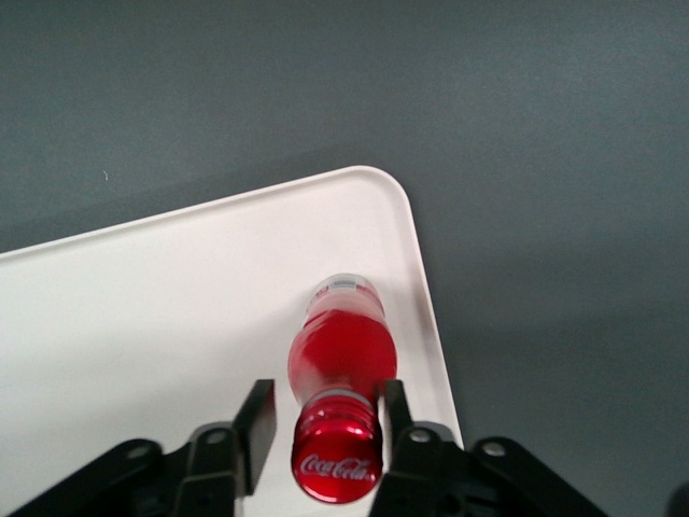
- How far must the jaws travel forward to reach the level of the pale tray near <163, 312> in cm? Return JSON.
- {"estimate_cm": 14.5}
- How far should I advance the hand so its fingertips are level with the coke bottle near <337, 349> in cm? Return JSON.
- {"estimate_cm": 1.3}
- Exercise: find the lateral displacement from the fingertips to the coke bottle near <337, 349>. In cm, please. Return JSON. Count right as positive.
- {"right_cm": 0.5}
